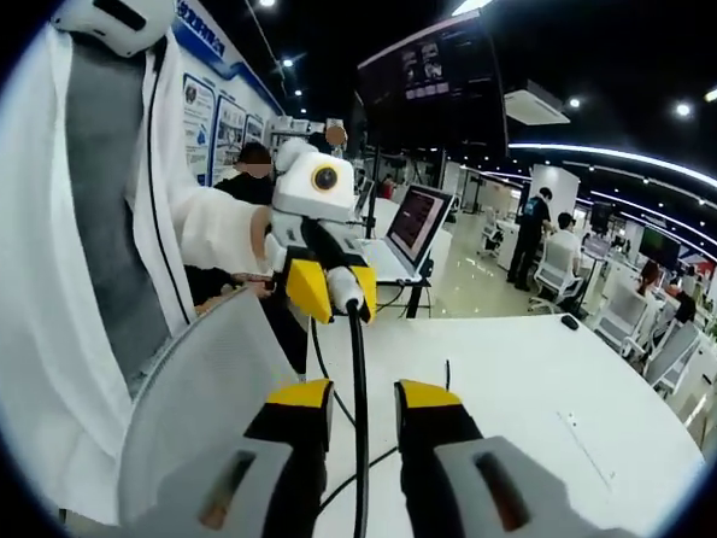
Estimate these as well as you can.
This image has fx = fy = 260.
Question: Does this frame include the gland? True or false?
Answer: True.

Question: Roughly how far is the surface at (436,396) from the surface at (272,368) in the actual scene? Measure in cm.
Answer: They're about 37.7 centimeters apart.

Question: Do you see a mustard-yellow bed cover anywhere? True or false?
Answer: False.

